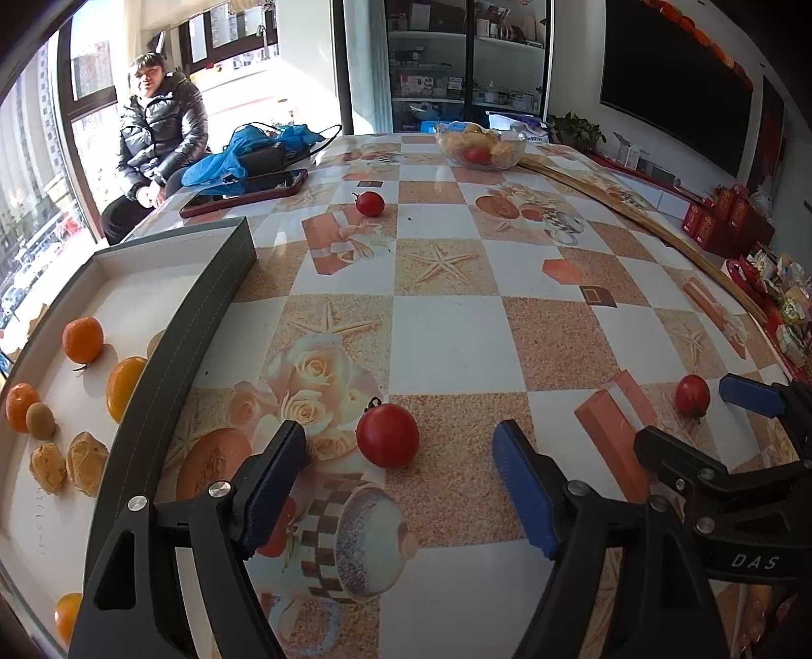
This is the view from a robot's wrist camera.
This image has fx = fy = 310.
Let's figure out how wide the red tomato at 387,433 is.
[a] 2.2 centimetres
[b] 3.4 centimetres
[a]

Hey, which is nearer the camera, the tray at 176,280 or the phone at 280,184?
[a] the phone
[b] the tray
[b]

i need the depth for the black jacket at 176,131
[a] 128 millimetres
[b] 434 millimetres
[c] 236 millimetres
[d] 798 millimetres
[d]

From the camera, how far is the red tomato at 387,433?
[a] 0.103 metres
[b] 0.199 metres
[a]

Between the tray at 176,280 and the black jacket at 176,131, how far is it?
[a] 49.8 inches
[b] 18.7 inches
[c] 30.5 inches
[a]

